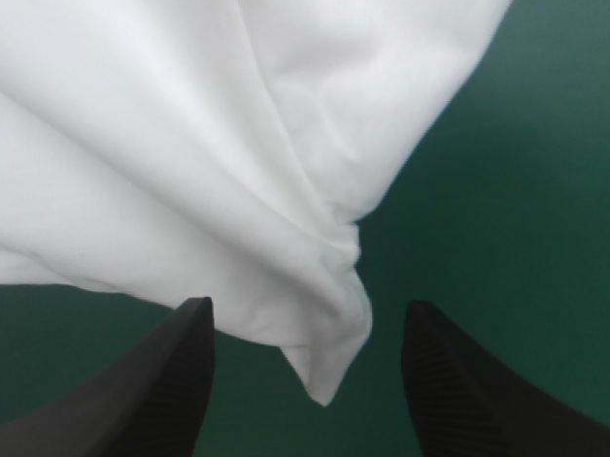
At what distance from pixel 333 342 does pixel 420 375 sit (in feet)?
0.148

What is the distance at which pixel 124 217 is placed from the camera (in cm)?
14.0

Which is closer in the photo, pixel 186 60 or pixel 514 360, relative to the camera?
pixel 186 60

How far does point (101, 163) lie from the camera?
137 mm

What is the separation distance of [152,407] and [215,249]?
0.219 ft

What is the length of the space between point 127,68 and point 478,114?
0.284 ft

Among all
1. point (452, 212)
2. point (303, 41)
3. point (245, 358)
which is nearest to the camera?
point (303, 41)

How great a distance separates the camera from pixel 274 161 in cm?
12.4

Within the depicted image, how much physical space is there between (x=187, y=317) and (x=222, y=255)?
0.040 meters

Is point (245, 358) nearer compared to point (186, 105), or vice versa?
point (186, 105)

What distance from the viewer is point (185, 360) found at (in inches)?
3.86

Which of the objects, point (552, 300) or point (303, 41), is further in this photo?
point (552, 300)

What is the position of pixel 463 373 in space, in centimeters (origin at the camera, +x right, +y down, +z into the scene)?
(2.8, 2.5, 8.6)

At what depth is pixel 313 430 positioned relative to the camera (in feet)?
0.631

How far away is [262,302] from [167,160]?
0.178 feet

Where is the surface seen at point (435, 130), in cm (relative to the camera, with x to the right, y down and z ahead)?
(3.4, -2.5, 12.4)

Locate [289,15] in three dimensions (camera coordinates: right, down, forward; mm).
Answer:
(-3, -48, 106)

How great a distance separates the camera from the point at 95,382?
0.081m

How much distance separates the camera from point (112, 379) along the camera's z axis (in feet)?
0.270

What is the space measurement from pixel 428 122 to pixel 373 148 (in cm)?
1.6

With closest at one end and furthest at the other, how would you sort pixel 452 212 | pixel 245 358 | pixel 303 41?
pixel 303 41 < pixel 452 212 < pixel 245 358

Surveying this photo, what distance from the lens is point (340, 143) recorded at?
0.119 metres

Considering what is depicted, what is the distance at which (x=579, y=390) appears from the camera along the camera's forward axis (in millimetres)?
164
